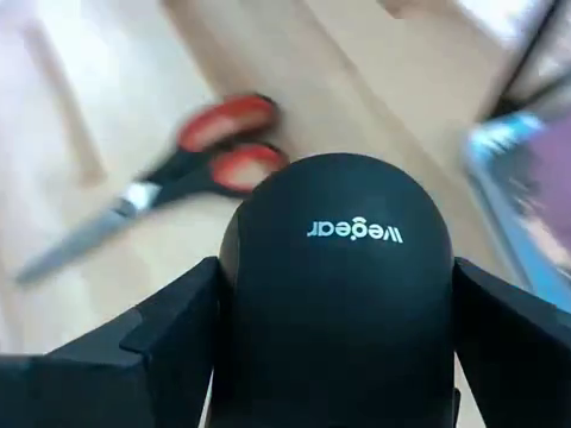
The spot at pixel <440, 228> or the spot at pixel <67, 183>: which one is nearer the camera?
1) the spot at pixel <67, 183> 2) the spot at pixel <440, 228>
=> 2) the spot at pixel <440, 228>
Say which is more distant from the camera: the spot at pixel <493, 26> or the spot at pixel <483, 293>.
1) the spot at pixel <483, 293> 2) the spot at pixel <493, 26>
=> 2) the spot at pixel <493, 26>
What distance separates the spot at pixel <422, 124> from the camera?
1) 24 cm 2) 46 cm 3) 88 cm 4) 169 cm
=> 1) 24 cm
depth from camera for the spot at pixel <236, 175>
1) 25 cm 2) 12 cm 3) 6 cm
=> 1) 25 cm
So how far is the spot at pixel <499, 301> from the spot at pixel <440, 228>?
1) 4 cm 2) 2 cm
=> 2) 2 cm
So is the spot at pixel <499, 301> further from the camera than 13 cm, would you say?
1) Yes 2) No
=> 2) No
